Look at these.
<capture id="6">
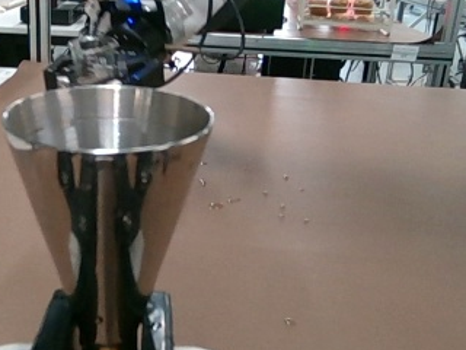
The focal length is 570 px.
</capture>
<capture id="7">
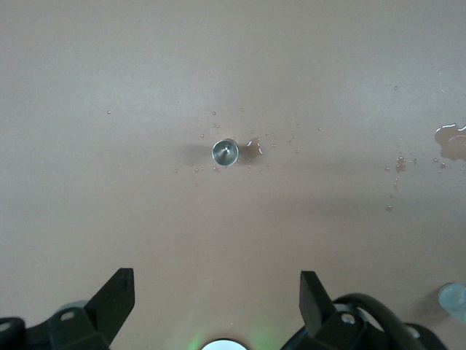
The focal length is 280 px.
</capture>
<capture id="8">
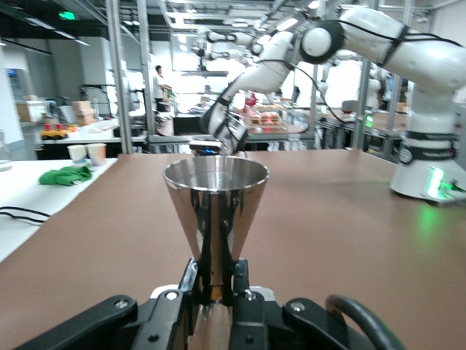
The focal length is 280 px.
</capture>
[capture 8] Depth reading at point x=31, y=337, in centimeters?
35.4
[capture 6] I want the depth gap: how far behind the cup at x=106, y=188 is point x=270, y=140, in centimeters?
78.1
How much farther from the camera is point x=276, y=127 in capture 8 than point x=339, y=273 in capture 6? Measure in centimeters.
164.8
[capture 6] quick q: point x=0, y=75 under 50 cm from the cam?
no
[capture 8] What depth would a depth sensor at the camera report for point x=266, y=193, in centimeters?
85.2
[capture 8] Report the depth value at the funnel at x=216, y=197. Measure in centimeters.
10.9
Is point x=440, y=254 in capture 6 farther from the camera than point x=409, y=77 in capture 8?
no
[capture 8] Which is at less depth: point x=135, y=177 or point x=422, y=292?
point x=422, y=292
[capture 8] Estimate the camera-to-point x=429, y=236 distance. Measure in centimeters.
59.9
